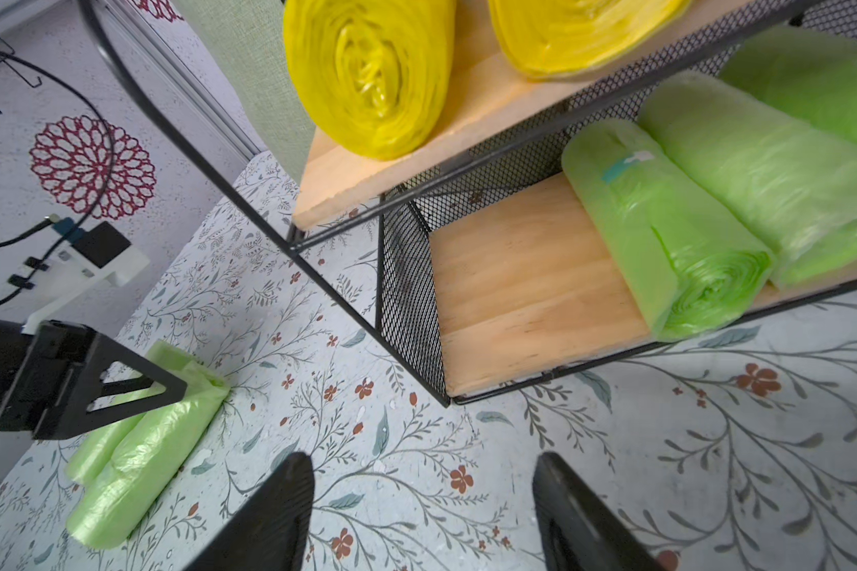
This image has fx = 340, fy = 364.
Against the green roll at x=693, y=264, in depth from the camera, the green cushion at x=230, y=8 is farther.
Moving the green roll over to the green cushion at x=230, y=8 requires a horizontal shift in the frame to the left.
best vertical move in the frame to get away from the green roll: down
Toward the green roll, the green cushion at x=230, y=8 must move in the image in this vertical direction: down.
